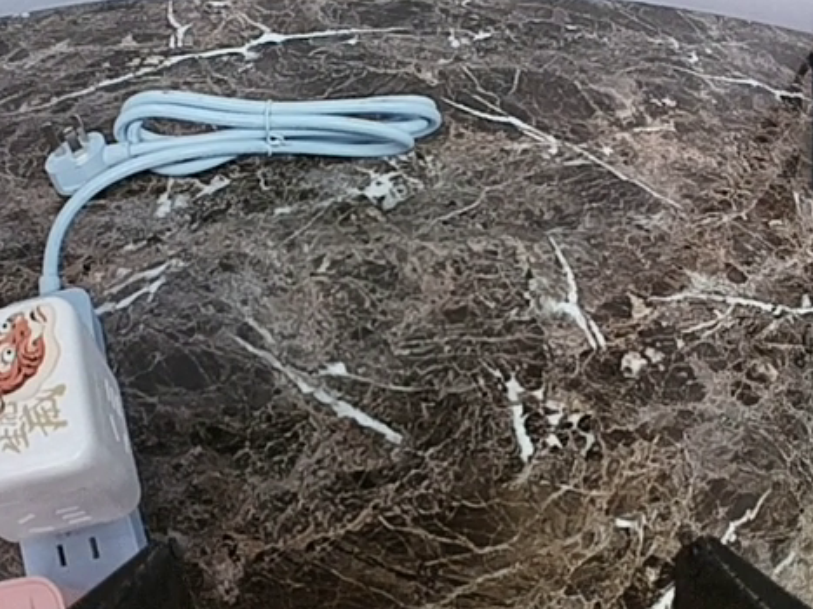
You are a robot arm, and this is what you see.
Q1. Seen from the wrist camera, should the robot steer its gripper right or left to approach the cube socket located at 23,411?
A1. Left

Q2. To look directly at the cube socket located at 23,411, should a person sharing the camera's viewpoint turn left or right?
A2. Left

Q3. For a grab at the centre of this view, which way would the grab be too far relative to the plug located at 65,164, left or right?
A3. Right

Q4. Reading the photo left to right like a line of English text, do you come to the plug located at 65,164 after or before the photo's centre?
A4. Before

